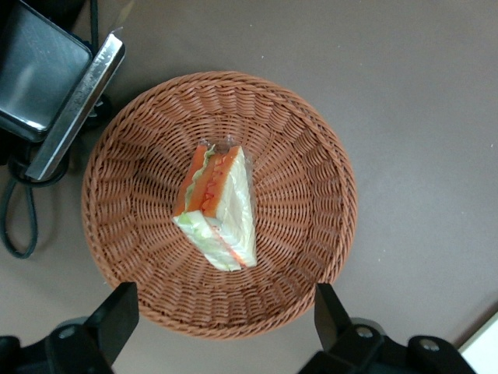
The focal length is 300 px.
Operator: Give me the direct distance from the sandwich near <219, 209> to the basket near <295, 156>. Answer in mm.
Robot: 146 mm
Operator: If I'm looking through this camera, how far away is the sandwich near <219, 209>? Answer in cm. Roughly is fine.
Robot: 24 cm
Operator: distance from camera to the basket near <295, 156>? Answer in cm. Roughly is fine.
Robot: 35 cm
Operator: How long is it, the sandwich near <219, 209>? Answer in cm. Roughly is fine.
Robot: 14 cm
